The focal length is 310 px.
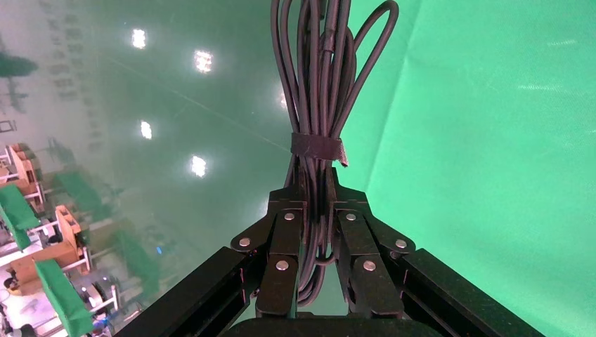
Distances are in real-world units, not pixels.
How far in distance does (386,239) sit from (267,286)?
4.8 centimetres

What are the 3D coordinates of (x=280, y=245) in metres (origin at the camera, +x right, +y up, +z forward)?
(-0.006, -0.026, 0.107)

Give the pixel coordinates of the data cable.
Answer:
(320,106)

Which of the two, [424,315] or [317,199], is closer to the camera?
[424,315]

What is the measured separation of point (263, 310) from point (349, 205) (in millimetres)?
69

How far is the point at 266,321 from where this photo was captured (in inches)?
2.81

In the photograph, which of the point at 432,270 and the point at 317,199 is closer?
the point at 432,270

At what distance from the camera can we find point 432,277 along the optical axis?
94mm

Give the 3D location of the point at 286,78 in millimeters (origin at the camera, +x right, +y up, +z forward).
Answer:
(-6, 44, 144)

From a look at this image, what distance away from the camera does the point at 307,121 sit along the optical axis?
142 millimetres

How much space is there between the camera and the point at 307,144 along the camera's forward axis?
0.141 meters

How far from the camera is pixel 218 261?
0.100m

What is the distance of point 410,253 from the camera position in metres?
0.104

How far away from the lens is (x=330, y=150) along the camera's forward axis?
142 millimetres

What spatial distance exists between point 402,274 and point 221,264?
0.199ft

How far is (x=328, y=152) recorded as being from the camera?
141mm
